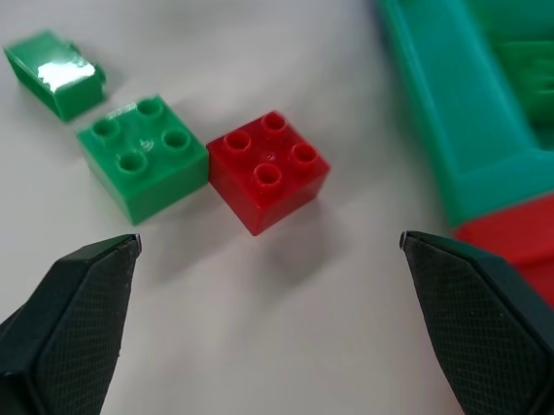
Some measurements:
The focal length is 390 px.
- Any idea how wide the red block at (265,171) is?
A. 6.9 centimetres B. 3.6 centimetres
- B
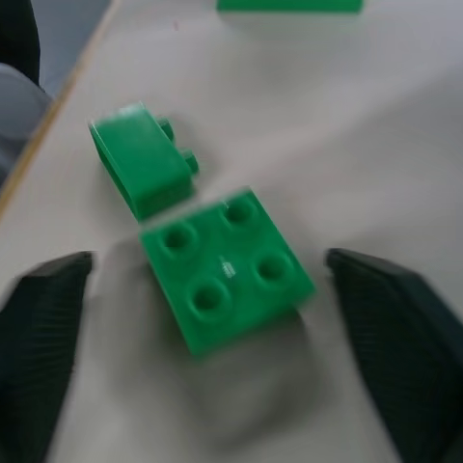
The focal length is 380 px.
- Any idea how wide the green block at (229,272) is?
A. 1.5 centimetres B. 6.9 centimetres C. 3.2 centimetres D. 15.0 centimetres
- C
